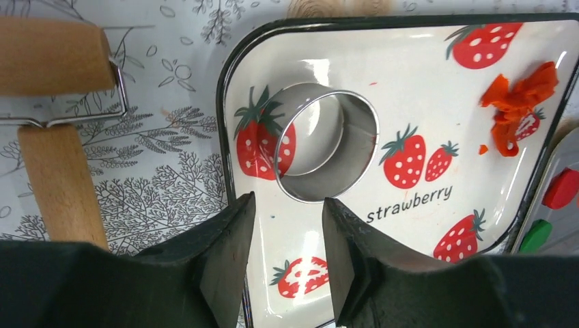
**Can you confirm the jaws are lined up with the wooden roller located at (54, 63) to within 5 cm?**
No.

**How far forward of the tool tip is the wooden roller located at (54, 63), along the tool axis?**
Along the tool axis, the wooden roller located at (54, 63) sits beyond the tool tip by 2.1 cm.

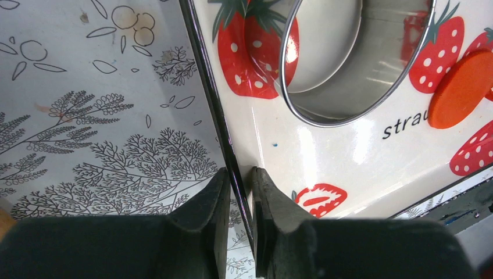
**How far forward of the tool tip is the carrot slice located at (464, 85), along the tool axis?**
Along the tool axis, the carrot slice located at (464, 85) sits beyond the tool tip by 7.4 cm.

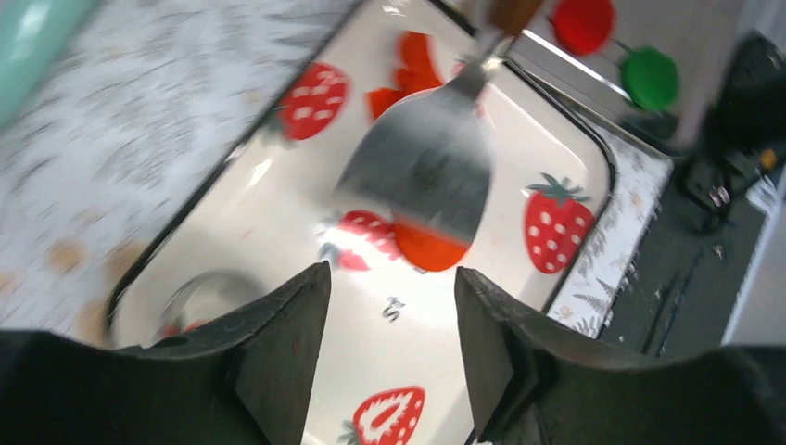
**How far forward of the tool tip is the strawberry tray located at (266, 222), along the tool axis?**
Along the tool axis, the strawberry tray sits beyond the tool tip by 10.7 cm.

